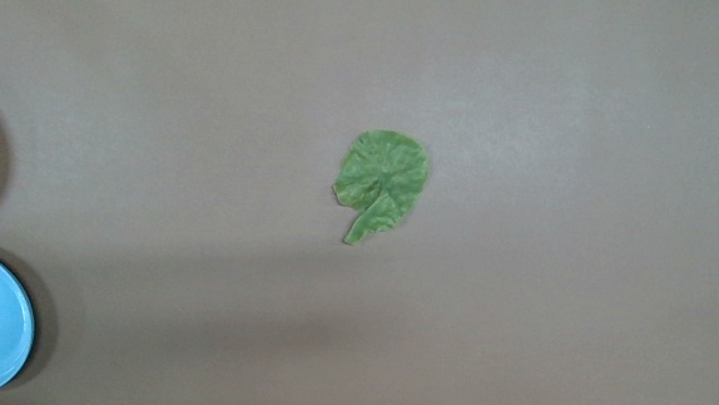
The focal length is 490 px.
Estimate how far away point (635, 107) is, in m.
0.574
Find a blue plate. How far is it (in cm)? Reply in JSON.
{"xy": [8, 316], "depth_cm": 62.0}
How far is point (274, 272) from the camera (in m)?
0.616
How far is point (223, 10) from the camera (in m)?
0.562
